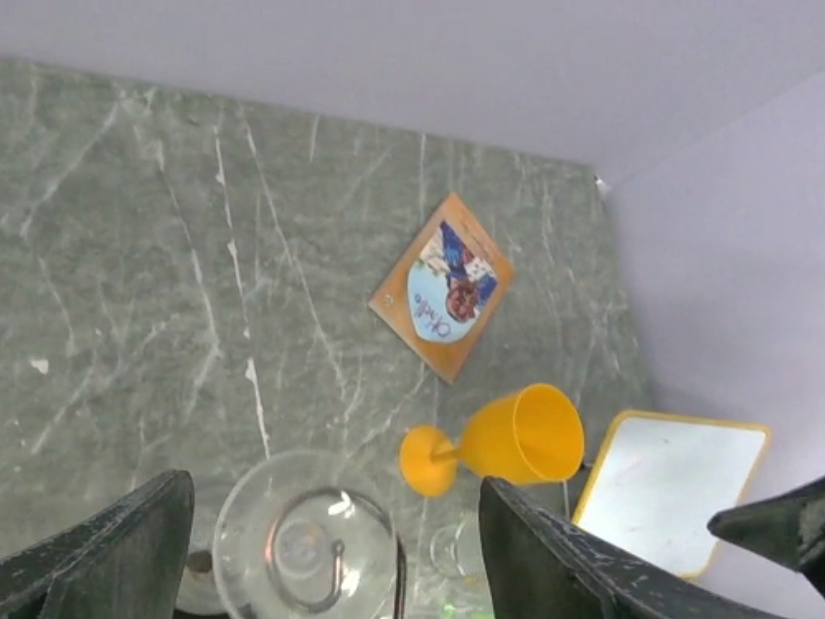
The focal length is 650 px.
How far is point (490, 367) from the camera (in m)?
0.753
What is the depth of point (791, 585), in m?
0.799
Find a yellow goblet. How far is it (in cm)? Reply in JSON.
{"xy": [512, 449], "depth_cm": 52.2}
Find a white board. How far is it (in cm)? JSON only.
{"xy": [665, 471], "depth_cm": 70.6}
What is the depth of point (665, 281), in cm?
92.0
